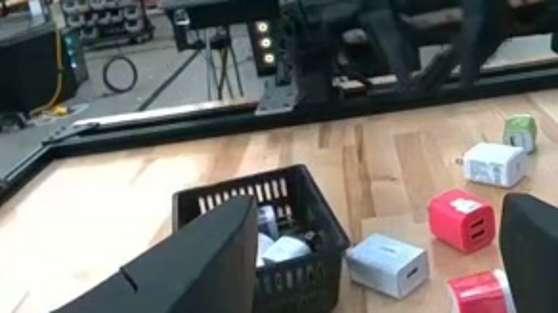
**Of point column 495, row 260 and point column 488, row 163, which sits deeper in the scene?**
point column 488, row 163

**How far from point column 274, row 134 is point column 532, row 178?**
12.9 inches

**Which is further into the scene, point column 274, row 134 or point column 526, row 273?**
point column 274, row 134

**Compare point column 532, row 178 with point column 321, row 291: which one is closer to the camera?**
point column 321, row 291

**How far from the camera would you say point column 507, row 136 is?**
23.3 inches

